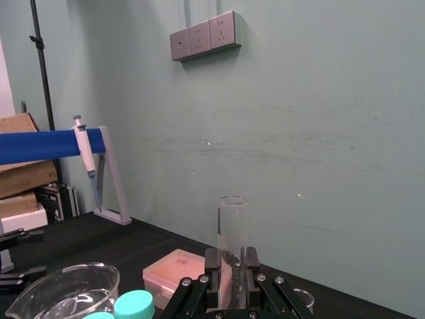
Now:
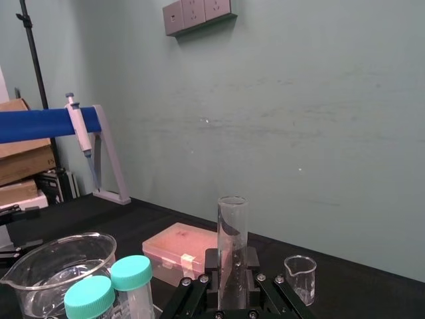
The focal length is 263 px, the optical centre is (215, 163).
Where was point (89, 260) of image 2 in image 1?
[93, 289]
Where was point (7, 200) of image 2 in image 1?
[6, 212]
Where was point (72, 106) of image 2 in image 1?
[78, 127]
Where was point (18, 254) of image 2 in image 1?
[21, 281]
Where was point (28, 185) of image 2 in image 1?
[28, 198]
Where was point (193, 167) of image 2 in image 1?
[194, 188]
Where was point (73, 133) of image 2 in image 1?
[78, 154]
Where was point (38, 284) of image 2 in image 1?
[41, 314]
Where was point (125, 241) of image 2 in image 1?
[125, 264]
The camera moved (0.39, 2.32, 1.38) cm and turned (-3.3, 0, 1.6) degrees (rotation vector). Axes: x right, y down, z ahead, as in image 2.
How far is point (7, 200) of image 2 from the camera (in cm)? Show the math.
In image 1: (6, 212)
Lens distortion: small
Without the rotation = (6, 212) rotated by (3.3, 0, -1.6) degrees = (9, 202)
Shift in x = 9 - 7 = 2 px, too small to triangulate
Depth ≈ 148.5 cm
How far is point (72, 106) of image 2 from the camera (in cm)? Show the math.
In image 1: (78, 127)
Lens distortion: small
Without the rotation = (78, 127) rotated by (3.3, 0, -1.6) degrees = (76, 115)
Shift in y = 115 - 106 = 9 px, too small to triangulate
Depth ≈ 63.6 cm
